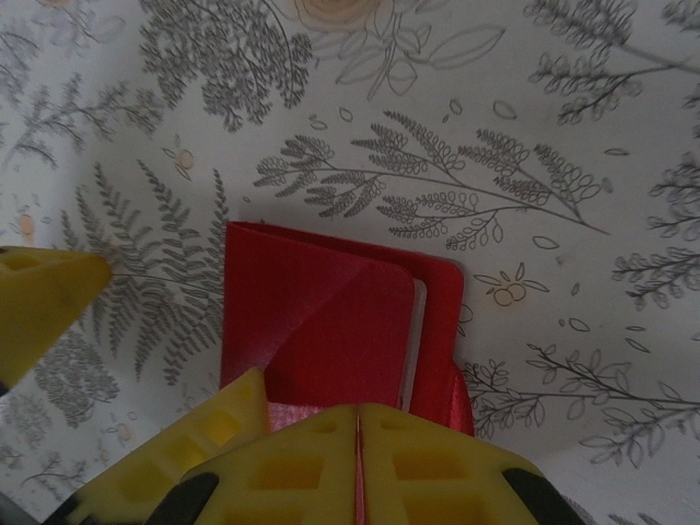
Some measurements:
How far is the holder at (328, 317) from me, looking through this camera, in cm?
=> 13.2
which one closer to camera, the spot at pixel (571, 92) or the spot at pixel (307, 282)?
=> spot at pixel (571, 92)
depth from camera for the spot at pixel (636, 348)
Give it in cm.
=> 10.8
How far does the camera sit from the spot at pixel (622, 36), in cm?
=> 10.0
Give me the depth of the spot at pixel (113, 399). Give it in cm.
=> 21.5
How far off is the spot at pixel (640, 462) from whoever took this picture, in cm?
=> 11.1
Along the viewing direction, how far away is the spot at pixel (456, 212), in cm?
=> 12.3
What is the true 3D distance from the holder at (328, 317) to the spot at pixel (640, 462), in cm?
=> 9.3
